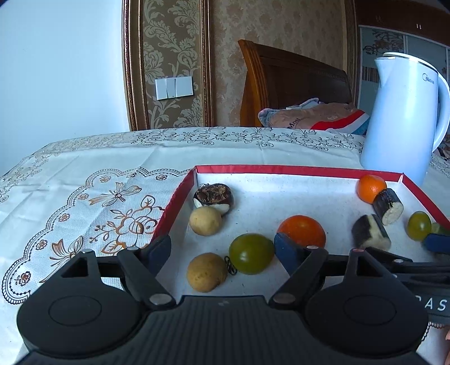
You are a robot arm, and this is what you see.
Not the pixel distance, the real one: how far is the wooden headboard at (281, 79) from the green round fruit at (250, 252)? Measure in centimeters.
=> 127.4
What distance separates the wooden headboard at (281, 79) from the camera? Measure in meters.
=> 1.145
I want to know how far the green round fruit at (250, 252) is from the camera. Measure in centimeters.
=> 14.7
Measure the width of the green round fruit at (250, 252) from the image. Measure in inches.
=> 1.3
